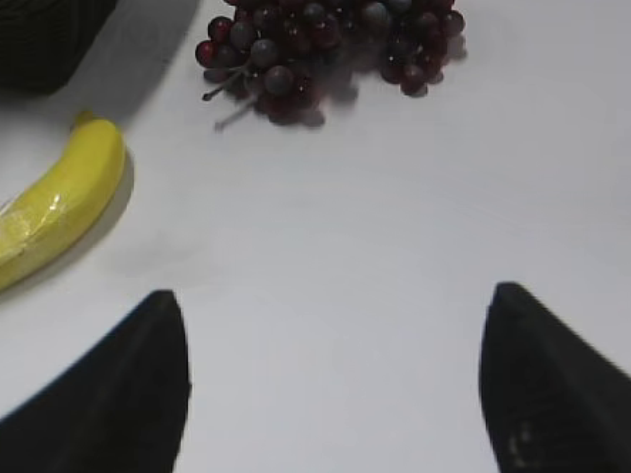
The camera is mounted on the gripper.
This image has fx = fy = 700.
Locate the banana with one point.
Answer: (3, 247)
